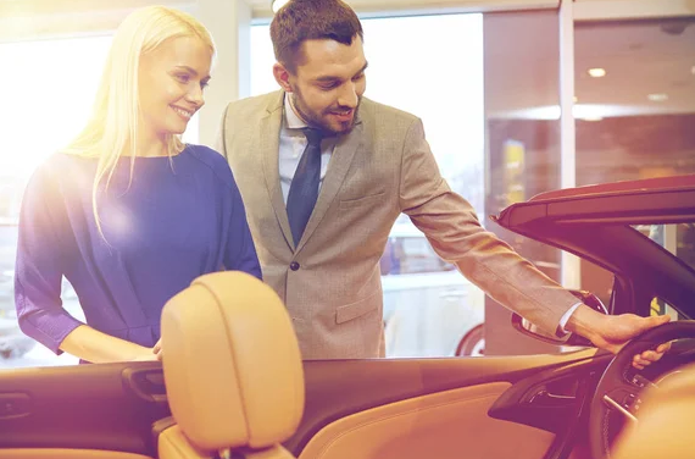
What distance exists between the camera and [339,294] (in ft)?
5.21

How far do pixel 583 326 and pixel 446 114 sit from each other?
3.44m

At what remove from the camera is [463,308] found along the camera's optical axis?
15.5 feet

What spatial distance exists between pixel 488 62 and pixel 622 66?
35.0 inches

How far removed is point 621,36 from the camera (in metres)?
4.27

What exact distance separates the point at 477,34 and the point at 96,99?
11.9 feet

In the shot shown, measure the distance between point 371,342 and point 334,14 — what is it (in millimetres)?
806

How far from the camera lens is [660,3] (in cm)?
401

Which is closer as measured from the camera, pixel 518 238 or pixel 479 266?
pixel 479 266

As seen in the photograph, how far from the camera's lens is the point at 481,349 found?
4713 mm

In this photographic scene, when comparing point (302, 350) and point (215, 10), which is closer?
point (302, 350)

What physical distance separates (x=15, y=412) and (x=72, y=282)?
252mm

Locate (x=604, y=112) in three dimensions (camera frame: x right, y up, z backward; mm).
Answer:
(1767, 801, -4463)

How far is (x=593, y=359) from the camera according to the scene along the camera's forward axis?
52.2 inches

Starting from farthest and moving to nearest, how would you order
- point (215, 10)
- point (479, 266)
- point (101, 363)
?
point (215, 10) > point (479, 266) > point (101, 363)

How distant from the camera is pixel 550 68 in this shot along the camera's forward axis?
434 centimetres

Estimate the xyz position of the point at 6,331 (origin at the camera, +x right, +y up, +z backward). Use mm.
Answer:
(-2503, -748, -4788)

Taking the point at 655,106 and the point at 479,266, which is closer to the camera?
the point at 479,266

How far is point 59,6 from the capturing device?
4304 mm

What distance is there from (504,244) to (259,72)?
10.3 ft

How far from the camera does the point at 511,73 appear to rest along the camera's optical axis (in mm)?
4517

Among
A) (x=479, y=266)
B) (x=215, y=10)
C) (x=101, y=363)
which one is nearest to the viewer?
(x=101, y=363)

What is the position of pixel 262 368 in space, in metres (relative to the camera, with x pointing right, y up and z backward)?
(-0.08, -0.14, -0.64)
